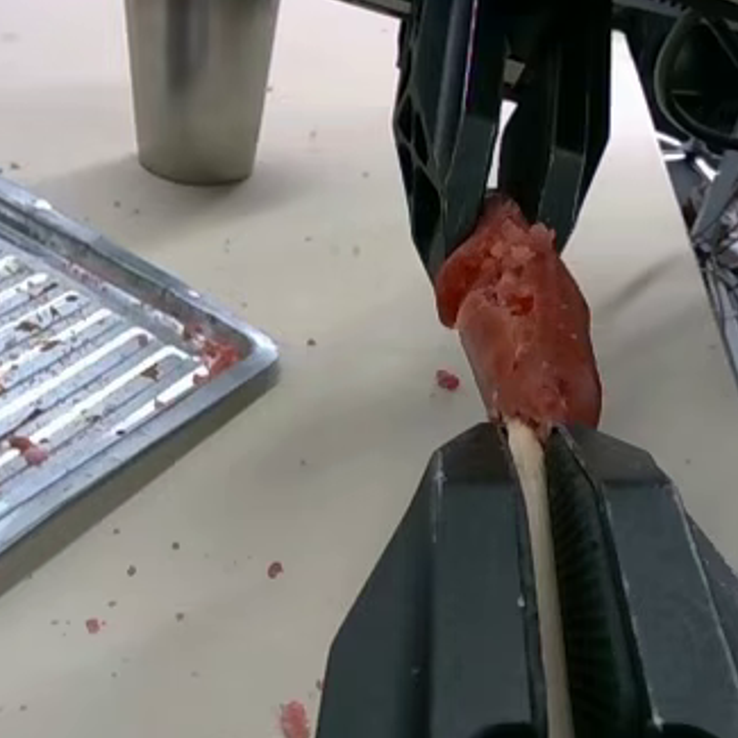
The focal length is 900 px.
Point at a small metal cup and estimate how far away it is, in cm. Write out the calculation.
Pixel: (196, 55)
Opposite edges: (128, 53), (271, 53)
Apparent size = 271 - 128 = 143 px
Real size: about 5.5 cm
Depth = focal length * real size / apparent size = 900 * 5.5 / 143 = 34.6 cm
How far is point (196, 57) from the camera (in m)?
0.343
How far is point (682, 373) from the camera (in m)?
0.303
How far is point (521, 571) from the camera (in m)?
0.069
